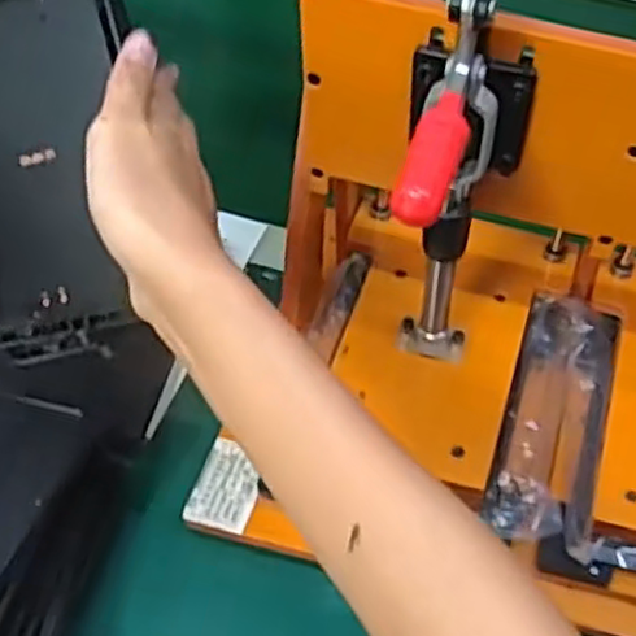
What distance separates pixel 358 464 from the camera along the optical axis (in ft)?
0.989

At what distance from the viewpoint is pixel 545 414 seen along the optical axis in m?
0.514

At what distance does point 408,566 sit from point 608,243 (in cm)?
24.5

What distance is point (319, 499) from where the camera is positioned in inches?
12.12

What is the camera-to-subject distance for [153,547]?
519 millimetres

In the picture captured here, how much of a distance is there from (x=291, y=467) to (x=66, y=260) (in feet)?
0.652

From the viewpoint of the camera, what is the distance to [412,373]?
504 mm

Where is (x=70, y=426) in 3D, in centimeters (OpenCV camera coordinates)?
(-12.6, 5.8, 47.8)

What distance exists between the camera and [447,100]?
353 millimetres

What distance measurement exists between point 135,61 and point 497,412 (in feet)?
0.836

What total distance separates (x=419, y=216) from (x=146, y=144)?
0.122 m

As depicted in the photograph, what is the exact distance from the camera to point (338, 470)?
0.304m

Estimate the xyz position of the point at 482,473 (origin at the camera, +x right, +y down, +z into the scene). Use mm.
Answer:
(89, 84, 463)

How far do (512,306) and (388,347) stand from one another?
8.4 centimetres

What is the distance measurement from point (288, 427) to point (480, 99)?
0.164 metres

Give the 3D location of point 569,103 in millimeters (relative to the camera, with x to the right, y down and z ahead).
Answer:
(120, -101, 416)

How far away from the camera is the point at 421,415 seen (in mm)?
487

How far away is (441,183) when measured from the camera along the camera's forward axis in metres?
0.327
